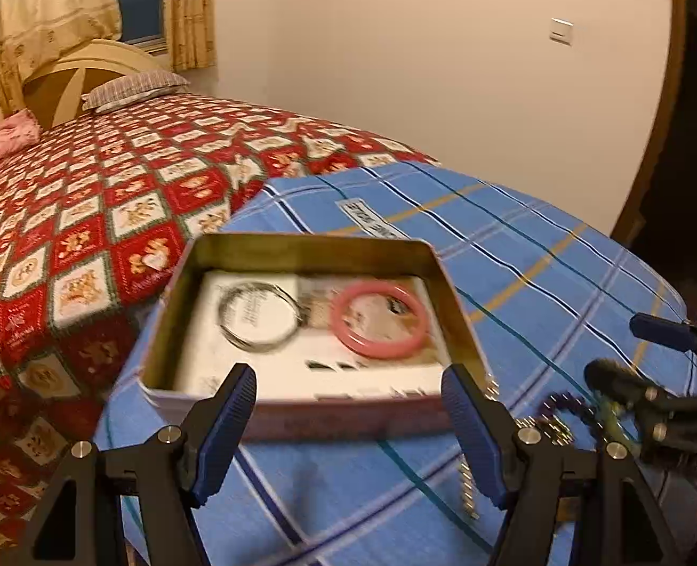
Q: Compare the depth of the tin seen at (x=173, y=299) and the spot at (x=253, y=188). Which is farther? Tell me briefly.
A: The spot at (x=253, y=188).
Q: Depth of the spot at (x=573, y=184) from the viewer? A rough figure will do. Tell me briefly.
A: Close to 1042 mm.
Q: What is the depth value of the spot at (x=158, y=90)? A rough figure will do. Answer in a sentence.
A: It's 1319 mm away.
Q: Let me know the depth of the spot at (x=491, y=86). A rough figure will do. Answer in a sentence.
A: The spot at (x=491, y=86) sits about 1088 mm away.
Q: Less than 57 mm from the camera: is that where the spot at (x=205, y=516) is? (yes/no)
A: No.
Q: Can you tell me which is farther away, the spot at (x=207, y=422) or the spot at (x=519, y=211)? Answer in a sentence.
A: I'd go with the spot at (x=519, y=211).
Q: Checking: how far is the spot at (x=205, y=516) from the tin seen at (x=173, y=299)? A rough figure will do. Answer in a sentence.
A: The distance is about 138 mm.
